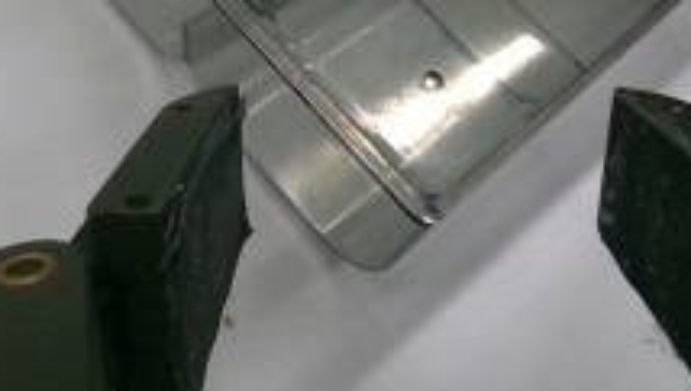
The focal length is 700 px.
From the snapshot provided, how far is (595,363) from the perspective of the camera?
0.153 metres

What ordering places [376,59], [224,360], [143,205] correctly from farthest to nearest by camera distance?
1. [376,59]
2. [224,360]
3. [143,205]

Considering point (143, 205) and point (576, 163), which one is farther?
point (576, 163)

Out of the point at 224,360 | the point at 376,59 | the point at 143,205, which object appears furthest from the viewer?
the point at 376,59

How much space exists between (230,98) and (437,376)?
7.6 cm

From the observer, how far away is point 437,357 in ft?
0.483

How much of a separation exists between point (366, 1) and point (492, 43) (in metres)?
0.034

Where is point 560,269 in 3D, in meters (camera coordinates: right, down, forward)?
(0.048, 0.016, 0.159)

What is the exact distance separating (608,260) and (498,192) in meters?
0.030

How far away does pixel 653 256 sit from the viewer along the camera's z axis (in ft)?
0.294

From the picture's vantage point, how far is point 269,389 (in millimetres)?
139

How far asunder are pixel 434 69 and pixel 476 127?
18mm

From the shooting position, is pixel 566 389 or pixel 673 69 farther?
pixel 673 69

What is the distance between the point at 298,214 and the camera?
15.1cm

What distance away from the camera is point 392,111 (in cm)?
16.3

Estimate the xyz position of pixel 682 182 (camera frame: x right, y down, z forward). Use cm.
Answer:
(4.0, -0.2, 8.2)

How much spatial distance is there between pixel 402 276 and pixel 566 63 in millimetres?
73

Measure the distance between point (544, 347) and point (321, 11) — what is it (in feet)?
0.304

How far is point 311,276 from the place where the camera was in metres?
0.148

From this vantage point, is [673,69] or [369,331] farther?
[673,69]

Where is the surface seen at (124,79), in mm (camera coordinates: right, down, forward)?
(-49, -26, 155)

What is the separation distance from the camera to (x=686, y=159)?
81 mm

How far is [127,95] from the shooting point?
154mm
